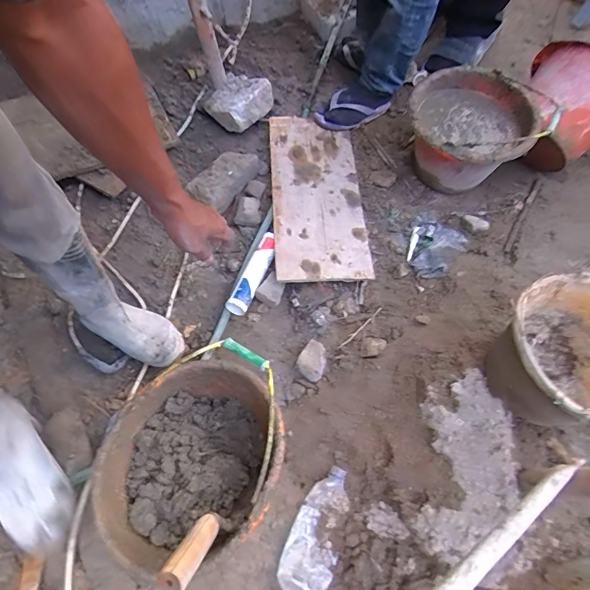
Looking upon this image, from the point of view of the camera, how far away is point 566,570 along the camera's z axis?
2.264 feet

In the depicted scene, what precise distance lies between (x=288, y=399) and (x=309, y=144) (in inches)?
28.25

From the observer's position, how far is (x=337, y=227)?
39.95 inches

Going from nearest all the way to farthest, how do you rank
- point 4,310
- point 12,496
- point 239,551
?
point 12,496, point 239,551, point 4,310

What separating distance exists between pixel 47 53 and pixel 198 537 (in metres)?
0.537

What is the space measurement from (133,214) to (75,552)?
77.2cm

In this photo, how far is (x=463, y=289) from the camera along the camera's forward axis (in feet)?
3.074

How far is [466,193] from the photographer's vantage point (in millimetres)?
1072

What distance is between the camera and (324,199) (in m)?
1.062

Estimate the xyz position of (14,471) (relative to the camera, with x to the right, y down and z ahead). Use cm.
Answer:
(-45.1, 28.3, 65.4)

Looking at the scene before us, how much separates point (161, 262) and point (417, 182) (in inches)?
27.99

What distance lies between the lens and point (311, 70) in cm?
132.8

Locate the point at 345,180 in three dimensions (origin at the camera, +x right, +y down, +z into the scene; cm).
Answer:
(13.8, -31.1, 110.6)

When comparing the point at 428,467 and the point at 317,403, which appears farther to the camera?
the point at 317,403

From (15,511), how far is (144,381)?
31.2cm

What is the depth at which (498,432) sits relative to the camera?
2.276 ft

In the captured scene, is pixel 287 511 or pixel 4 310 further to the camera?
pixel 4 310

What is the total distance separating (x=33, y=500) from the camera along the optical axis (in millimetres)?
652

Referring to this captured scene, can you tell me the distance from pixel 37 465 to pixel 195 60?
119.9 centimetres

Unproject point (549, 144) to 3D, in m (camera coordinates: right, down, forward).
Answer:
(0.571, -0.339, 0.916)

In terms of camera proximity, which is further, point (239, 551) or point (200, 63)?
point (200, 63)

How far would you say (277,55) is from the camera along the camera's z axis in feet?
4.426

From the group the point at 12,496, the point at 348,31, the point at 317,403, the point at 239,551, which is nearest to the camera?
the point at 12,496
